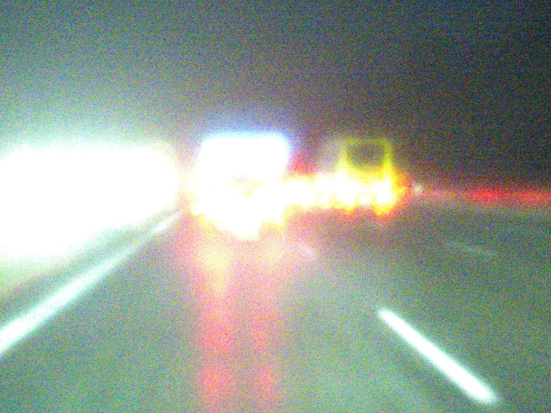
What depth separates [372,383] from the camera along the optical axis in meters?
9.90

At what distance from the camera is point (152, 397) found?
905 centimetres

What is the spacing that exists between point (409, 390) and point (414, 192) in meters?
60.8

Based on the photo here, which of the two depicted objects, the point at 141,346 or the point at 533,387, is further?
the point at 141,346

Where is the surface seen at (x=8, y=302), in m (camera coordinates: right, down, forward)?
(-3.28, 1.17, 15.79)

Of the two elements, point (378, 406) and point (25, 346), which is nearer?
point (378, 406)

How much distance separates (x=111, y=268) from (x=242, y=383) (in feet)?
41.0

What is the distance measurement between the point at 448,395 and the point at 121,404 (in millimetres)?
2330

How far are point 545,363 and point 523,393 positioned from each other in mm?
1567

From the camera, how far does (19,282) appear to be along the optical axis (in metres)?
17.8

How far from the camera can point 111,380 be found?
9.84 m

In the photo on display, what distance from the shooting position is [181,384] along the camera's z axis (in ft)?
32.5

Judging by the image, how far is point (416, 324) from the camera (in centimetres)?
1369

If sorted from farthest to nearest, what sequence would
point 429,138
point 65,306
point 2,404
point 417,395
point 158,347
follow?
point 429,138 → point 65,306 → point 158,347 → point 417,395 → point 2,404

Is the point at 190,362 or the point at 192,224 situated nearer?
the point at 190,362

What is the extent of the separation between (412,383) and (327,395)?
1160mm

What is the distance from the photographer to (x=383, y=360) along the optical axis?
11346 millimetres

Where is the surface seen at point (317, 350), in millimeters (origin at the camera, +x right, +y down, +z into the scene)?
(379, 1313, 11877)

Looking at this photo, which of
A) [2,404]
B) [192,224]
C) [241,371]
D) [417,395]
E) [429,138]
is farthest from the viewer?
[429,138]

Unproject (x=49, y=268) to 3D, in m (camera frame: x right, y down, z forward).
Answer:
(-3.63, 1.00, 20.68)

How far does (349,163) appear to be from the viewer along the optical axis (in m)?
69.6

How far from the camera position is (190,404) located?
8.79 m

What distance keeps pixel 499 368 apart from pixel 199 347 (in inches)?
113
